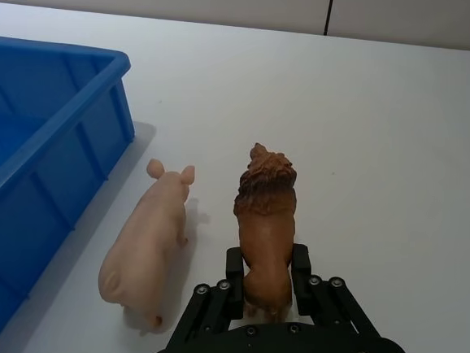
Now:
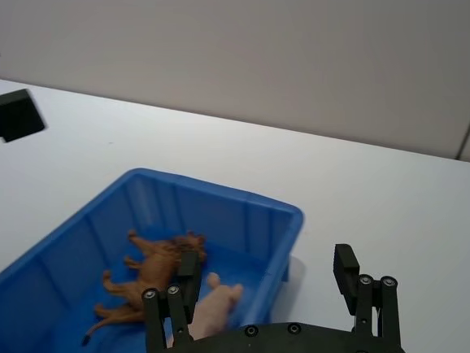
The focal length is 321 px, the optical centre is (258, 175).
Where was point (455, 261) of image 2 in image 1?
[306, 111]
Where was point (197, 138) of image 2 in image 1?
[45, 29]
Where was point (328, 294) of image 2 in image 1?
[176, 149]
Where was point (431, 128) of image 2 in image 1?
[296, 1]
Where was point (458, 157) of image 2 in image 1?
[325, 33]
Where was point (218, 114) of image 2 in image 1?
[74, 6]
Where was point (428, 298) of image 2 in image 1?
[274, 141]
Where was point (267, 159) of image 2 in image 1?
[128, 45]
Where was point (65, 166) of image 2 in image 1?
out of view
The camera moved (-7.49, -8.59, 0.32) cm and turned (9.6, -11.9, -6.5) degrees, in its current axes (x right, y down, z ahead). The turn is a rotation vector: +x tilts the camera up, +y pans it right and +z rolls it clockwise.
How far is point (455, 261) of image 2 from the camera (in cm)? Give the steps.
In image 1: (306, 111)
Lens distortion: small
Without the rotation = (306, 111) rotated by (-9.6, 11.9, 6.5) degrees = (380, 174)
Shift in y = 174 − 261 = -87 px
Pixels from centre = 174 − 175 = -1 px
Depth = (focal length × move down − pixels from centre × move ahead) ÷ shift = (321 × (-8.59) − (-1) × 0.32) ÷ (-87) = (-2757.39 − (-0.32)) ÷ (-87) = -2757.07 ÷ (-87) = 31.7 cm
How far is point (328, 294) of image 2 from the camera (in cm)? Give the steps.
In image 1: (176, 149)
Lens distortion: small
Without the rotation = (176, 149) rotated by (-9.6, 11.9, 6.5) degrees = (245, 198)
Shift in y = 198 − 294 = -96 px
Pixels from centre = 198 − 175 = 23 px
Depth = (focal length × move down − pixels from centre × move ahead) ÷ shift = (321 × (-8.59) − 23 × 0.32) ÷ (-96) = (-2757.39 − 7.36) ÷ (-96) = -2764.75 ÷ (-96) = 28.8 cm
